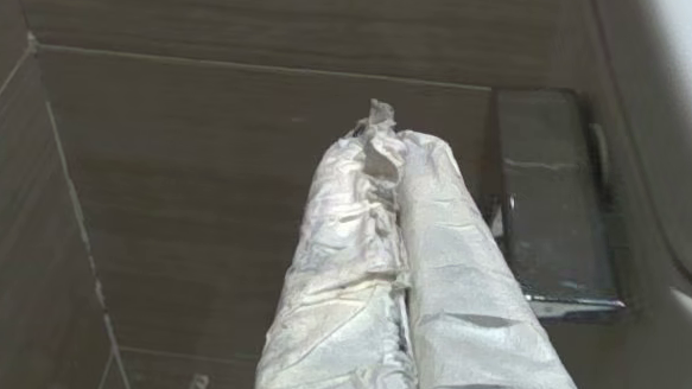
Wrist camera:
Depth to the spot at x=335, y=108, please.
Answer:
Roughly 486mm
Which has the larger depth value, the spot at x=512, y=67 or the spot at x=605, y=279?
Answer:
The spot at x=512, y=67
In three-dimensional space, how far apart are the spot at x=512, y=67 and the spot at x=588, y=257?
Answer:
Roughly 284mm
